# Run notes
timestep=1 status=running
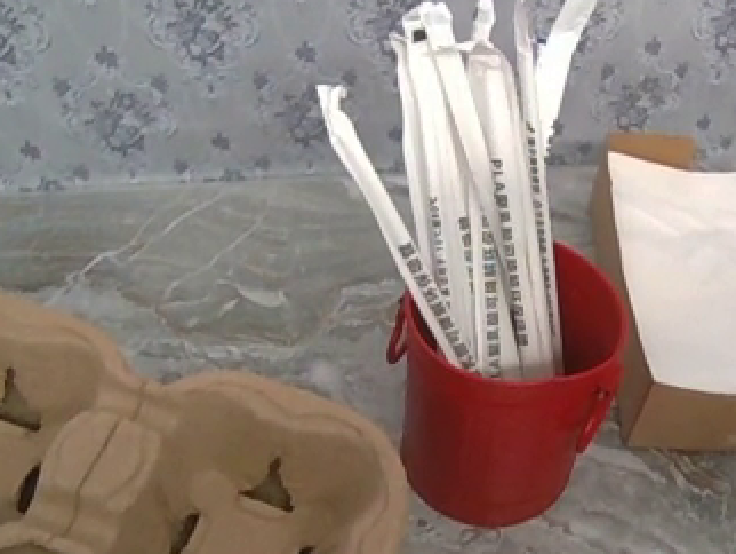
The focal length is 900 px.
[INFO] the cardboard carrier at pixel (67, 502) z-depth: 0.314m
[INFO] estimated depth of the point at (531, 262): 0.406m
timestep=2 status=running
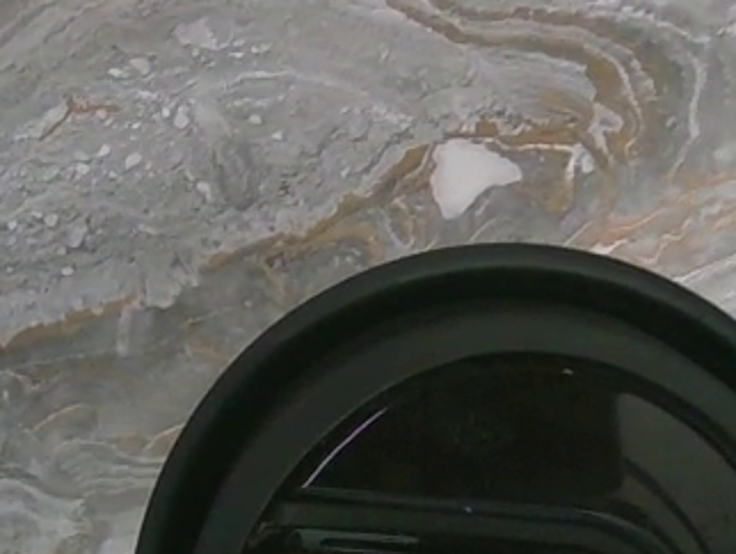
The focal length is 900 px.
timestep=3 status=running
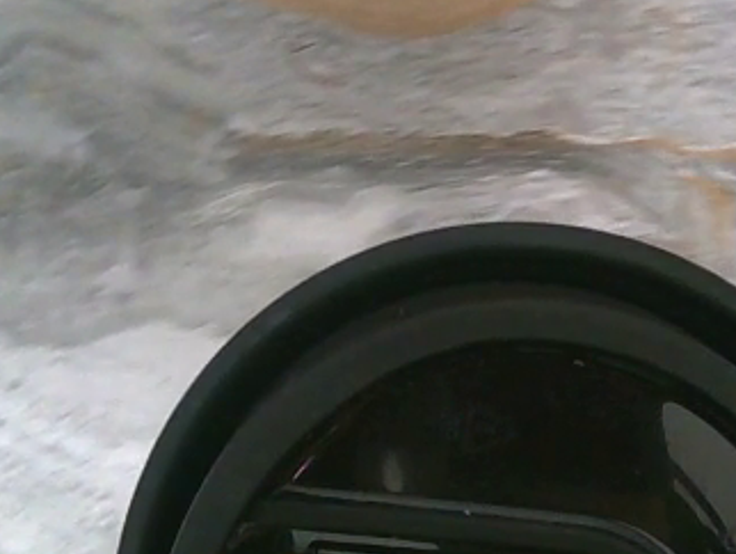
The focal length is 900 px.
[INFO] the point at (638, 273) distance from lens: 0.090m
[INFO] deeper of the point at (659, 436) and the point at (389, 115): The point at (389, 115)
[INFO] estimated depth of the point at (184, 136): 0.233m
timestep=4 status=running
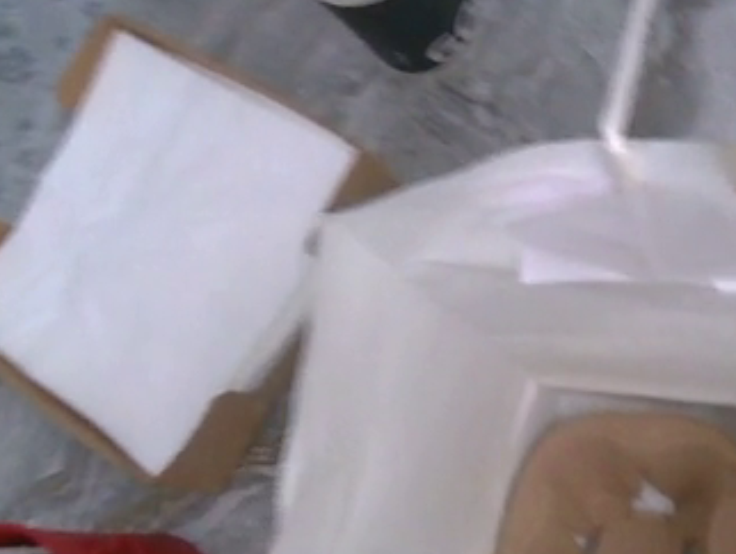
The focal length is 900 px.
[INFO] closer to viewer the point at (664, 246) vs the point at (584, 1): The point at (664, 246)
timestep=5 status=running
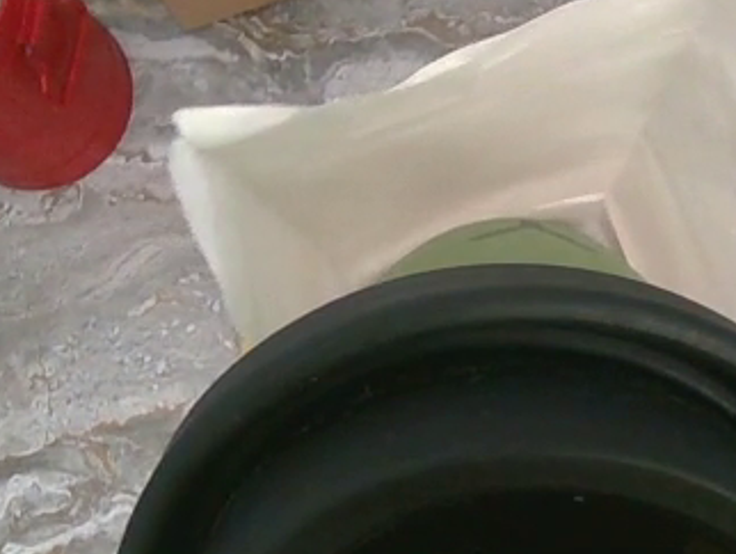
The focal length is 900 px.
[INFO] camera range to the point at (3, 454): 0.443m
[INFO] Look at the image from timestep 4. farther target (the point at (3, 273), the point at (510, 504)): The point at (3, 273)
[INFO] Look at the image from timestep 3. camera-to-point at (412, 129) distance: 0.221m
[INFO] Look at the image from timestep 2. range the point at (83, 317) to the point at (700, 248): 0.151m
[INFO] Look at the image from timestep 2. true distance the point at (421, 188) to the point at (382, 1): 0.048m
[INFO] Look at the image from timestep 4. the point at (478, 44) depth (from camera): 0.530m
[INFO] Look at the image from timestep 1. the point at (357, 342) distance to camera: 0.525m
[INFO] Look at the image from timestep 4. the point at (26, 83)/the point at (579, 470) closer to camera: The point at (579, 470)
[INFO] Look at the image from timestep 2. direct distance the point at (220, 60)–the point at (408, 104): 0.048m
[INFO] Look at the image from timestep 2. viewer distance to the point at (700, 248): 0.211m
